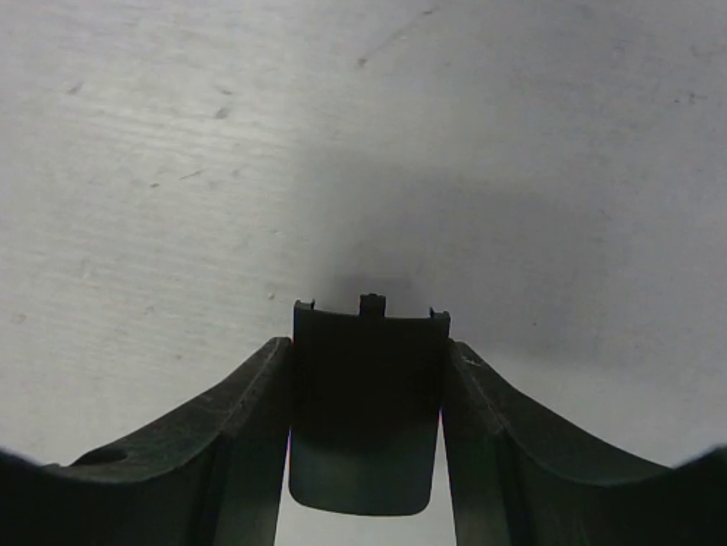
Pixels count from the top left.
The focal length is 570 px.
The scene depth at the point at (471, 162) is 13.9 centimetres.
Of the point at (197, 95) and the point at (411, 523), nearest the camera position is the point at (197, 95).
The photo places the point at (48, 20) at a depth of 13.2 centimetres.
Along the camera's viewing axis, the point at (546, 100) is 13.1 centimetres out.
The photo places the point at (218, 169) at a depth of 14.6 centimetres.
